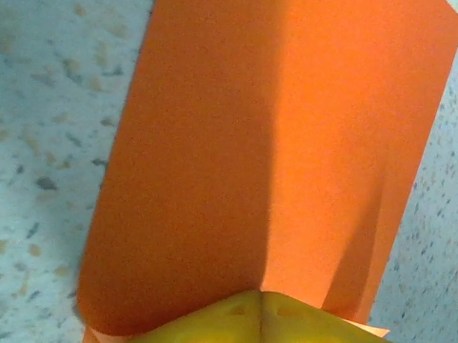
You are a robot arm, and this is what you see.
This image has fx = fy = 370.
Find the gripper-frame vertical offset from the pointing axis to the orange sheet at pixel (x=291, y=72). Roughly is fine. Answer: Move the gripper 6 cm up.
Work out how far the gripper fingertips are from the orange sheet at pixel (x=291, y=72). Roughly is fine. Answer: That's about 6 cm.
